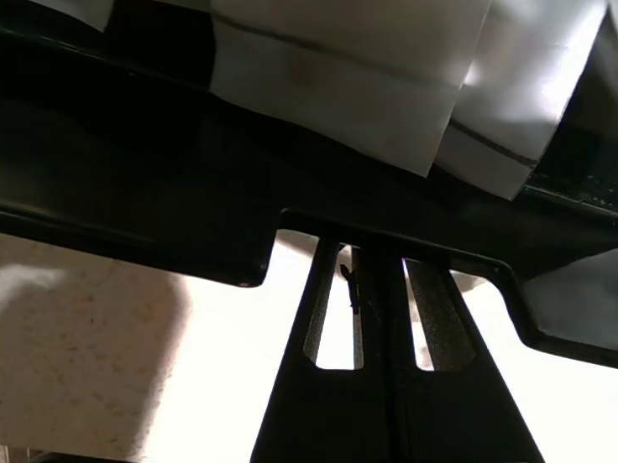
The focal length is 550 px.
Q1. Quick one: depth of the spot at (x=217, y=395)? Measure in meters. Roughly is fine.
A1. Roughly 0.20 m.

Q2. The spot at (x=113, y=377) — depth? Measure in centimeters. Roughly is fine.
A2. About 19 cm.

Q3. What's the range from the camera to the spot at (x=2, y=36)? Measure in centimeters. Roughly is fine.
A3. Somewhere near 11 cm.

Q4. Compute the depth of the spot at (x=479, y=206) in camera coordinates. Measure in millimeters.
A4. I'd estimate 124 mm.

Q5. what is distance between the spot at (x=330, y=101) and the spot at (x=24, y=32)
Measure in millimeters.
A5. They're about 65 mm apart.

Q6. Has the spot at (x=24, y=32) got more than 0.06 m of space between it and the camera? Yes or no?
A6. Yes

